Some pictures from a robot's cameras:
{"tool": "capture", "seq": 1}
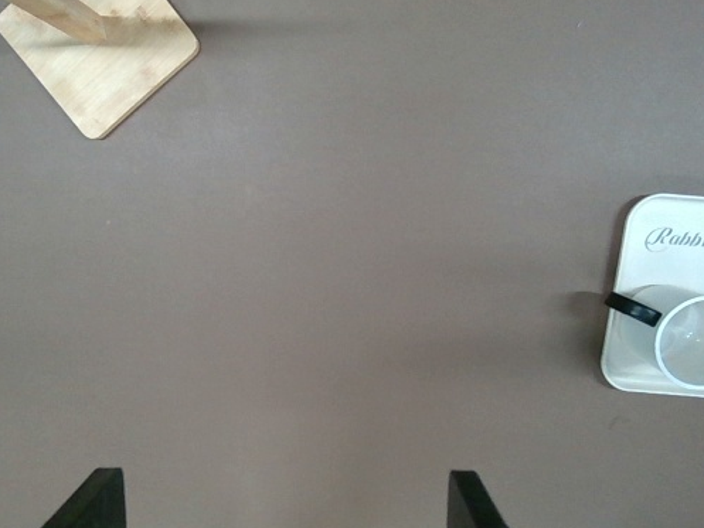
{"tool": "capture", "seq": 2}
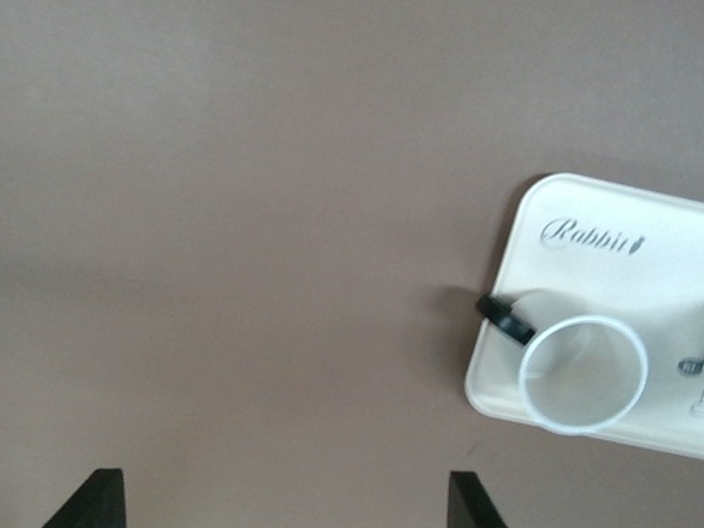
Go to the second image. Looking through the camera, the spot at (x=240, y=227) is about 468 mm away.
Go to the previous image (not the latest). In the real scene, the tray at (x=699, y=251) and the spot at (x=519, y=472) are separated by 320 mm, point to point.
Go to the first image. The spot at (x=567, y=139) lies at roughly 605 mm from the camera.
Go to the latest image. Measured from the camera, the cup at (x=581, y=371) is 487 mm away.
